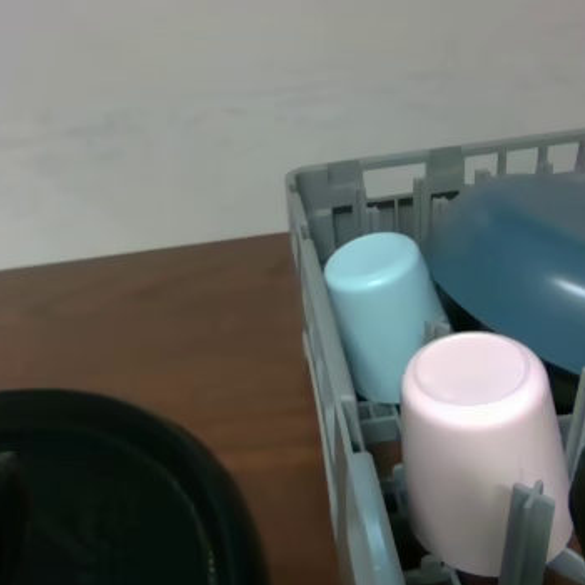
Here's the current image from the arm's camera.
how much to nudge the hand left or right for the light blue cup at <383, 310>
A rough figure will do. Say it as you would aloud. Five centimetres right
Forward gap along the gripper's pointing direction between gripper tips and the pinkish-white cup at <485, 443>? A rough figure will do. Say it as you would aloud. Nine centimetres
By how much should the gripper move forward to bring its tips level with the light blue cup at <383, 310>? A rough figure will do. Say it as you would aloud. Twenty centimetres
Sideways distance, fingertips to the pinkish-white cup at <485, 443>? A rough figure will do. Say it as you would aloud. Seven centimetres right
